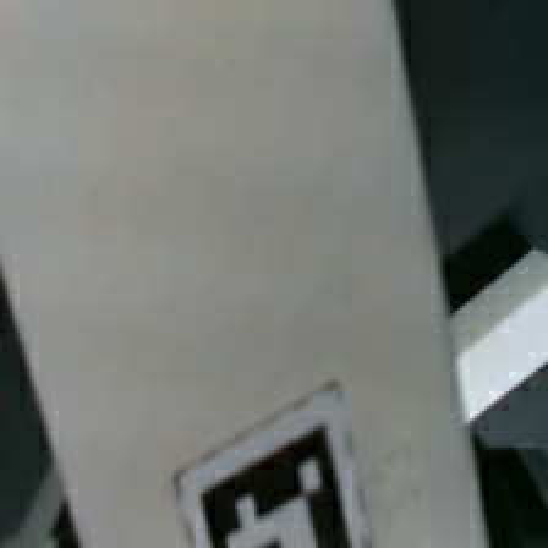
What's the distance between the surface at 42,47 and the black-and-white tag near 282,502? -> 48mm
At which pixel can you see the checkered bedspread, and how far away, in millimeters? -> This image doesn't seem to have a checkered bedspread in it.
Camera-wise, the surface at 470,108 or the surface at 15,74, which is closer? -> the surface at 15,74
